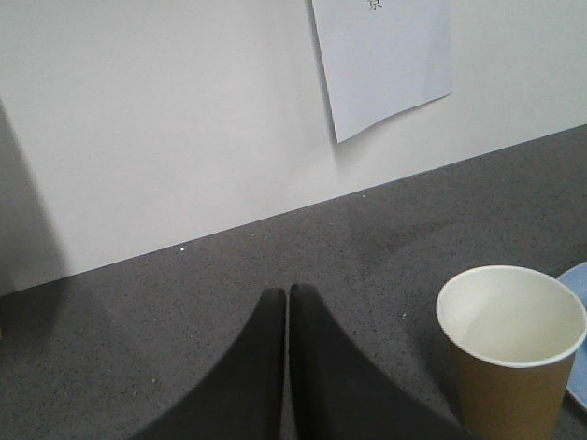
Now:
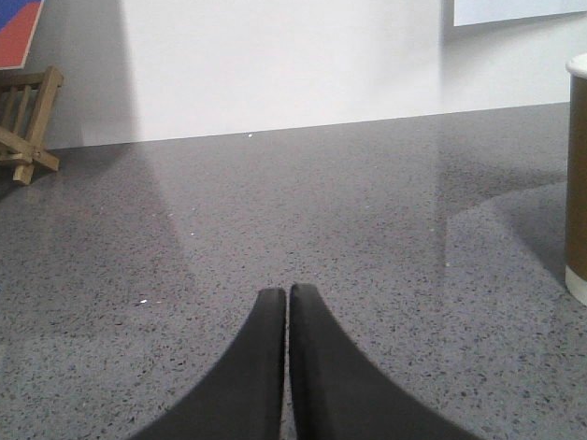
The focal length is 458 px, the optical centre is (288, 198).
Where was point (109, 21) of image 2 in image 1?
[17, 178]
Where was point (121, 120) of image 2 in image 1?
[49, 260]
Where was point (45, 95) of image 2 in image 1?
out of view
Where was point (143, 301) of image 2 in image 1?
out of view
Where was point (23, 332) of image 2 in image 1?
out of view
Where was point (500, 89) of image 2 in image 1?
[389, 165]
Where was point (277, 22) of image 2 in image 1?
[183, 149]
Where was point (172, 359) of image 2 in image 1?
out of view
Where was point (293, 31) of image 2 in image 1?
[200, 153]
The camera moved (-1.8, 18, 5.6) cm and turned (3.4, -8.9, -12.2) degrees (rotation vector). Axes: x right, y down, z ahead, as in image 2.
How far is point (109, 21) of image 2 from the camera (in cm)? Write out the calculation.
In image 1: (17, 178)
Lens distortion: small
Corrected for the turn = (17, 178) rotated by (-3.4, 8.9, 12.2) degrees = (113, 160)
Parallax in y = 160 - 21 = 139 px
Pixels from centre = 160 - 198 = -38 px
Depth = (focal length * move down - pixels from centre * move ahead) / parallax = (458 * 18 - (-38) * 5.6) / 139 = (8244 - (-212.8)) / 139 = 8456.8 / 139 = 60.8 cm
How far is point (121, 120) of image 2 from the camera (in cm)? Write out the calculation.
In image 1: (49, 260)
Lens distortion: small
Corrected for the turn = (49, 260) rotated by (-3.4, 8.9, 12.2) degrees = (122, 241)
Parallax in y = 241 - 120 = 121 px
Pixels from centre = 241 - 198 = 43 px
Depth = (focal length * move down - pixels from centre * move ahead) / parallax = (458 * 18 - 43 * 5.6) / 121 = (8244 - 240.8) / 121 = 8003.2 / 121 = 66.1 cm
